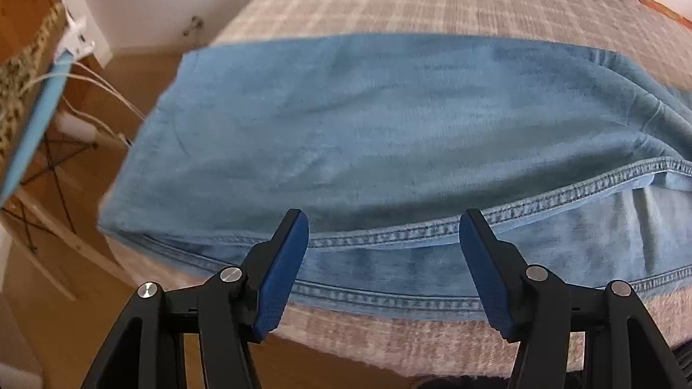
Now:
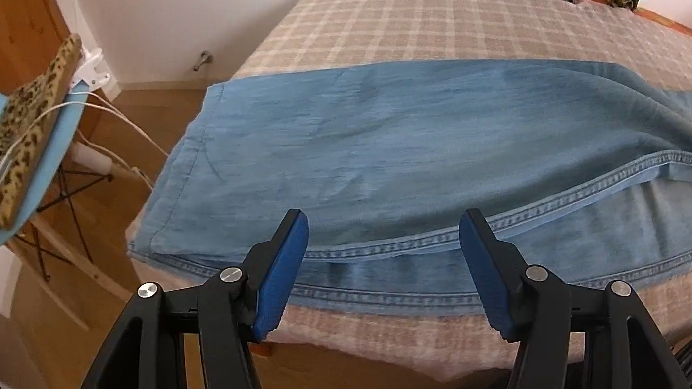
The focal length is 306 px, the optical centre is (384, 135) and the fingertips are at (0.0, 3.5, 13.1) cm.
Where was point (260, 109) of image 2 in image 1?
[232, 80]
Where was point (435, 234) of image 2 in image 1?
[396, 230]
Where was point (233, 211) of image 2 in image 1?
[195, 189]
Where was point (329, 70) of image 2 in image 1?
[307, 38]
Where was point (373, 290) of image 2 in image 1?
[325, 283]
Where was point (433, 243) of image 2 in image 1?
[391, 239]
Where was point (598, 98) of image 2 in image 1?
[595, 88]
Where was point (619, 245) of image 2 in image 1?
[601, 256]
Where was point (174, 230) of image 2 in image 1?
[138, 206]
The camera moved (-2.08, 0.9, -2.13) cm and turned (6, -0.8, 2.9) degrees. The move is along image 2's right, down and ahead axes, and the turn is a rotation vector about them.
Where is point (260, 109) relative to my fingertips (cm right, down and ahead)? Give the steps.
In image 1: (232, 80)
Lens distortion: too large to triangulate
Depth by eye ≈ 31.0 cm
Right of the camera ≈ -13.4 cm
Down from the camera ≈ -2.8 cm
Offset = (right, down, depth) - fingertips = (-13.4, -2.8, 31.0) - (0.0, 3.5, 13.1) = (-13.4, -6.3, 17.9) cm
Is that point where the fingertips would close? no
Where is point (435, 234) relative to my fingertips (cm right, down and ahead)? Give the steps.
In image 1: (396, 230)
Lens distortion: too large to triangulate
Depth by eye ≈ 18.9 cm
Right of the camera ≈ 3.4 cm
Down from the camera ≈ 6.5 cm
Offset = (right, down, depth) - fingertips = (3.4, 6.5, 18.9) - (0.0, 3.5, 13.1) = (3.4, 3.0, 5.8) cm
Is that point where the fingertips would close? no
